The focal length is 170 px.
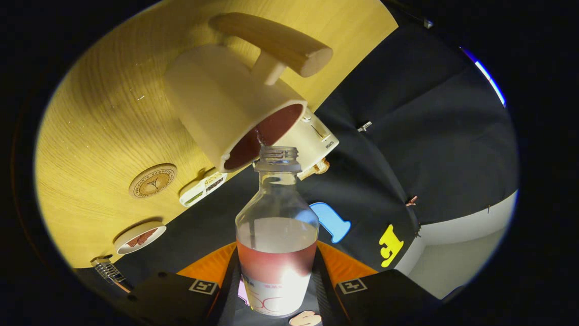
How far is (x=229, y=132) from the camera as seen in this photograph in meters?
0.077

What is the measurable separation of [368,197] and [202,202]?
96.4 cm

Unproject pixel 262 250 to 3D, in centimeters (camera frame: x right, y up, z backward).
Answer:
(-1.7, -6.3, -9.0)

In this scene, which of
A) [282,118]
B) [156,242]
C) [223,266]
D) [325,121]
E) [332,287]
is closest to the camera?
[332,287]

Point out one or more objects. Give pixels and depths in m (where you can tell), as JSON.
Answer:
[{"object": "round wooden coaster", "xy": [153, 181], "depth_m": 0.181}, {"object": "small dish", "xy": [140, 237]}, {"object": "cream cup", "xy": [225, 105], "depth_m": 0.078}, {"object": "light wood-grain table", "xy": [102, 116]}]

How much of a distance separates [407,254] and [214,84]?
181.0 centimetres

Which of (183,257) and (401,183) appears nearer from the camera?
(183,257)

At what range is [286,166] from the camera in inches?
4.08

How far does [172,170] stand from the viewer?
0.693 feet

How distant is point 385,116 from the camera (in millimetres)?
970

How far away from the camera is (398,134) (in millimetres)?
985

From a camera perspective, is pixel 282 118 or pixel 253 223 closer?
pixel 253 223

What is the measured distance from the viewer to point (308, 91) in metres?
0.439

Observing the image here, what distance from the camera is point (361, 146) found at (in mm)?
1120

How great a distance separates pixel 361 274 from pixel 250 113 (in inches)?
4.86

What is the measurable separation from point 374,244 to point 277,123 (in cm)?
115.1

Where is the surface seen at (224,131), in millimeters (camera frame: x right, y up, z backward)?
(-33, 18, -78)

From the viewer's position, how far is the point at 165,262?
1.401 feet
